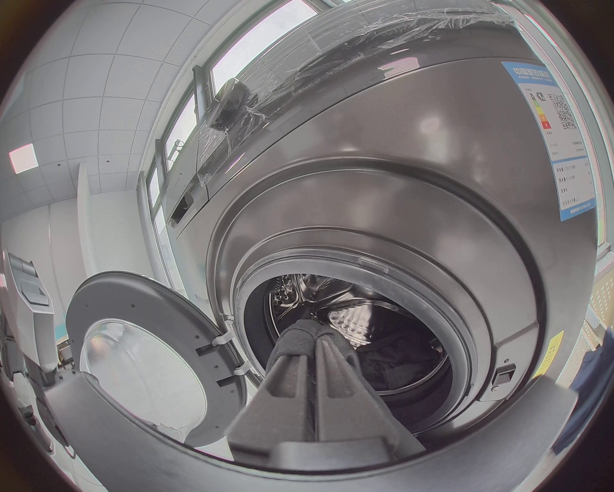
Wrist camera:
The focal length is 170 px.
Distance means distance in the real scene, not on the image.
Give me the direct distance from the spot at [203, 287] to the spot at [234, 155].
Answer:
~239 mm
Estimate, in the real 3D scene, the distance from the spot at [404, 291] to the spot at [390, 109].
Answer:
~119 mm
Work out how far the spot at [234, 155] is from the camera's viewpoint.
Answer:
~145 mm
What is the distance between the spot at [454, 279] and the spot at [419, 159], measured point to point?
Answer:
~80 mm
Distance of the spot at [404, 291] from the lens?
Answer:
~104 mm
Distance from camera: which is greater, the spot at [203, 287] or the spot at [419, 159]?
Answer:
the spot at [203, 287]
How far does the spot at [390, 109] lie from the point of view of this shot?
Answer:
~76 mm
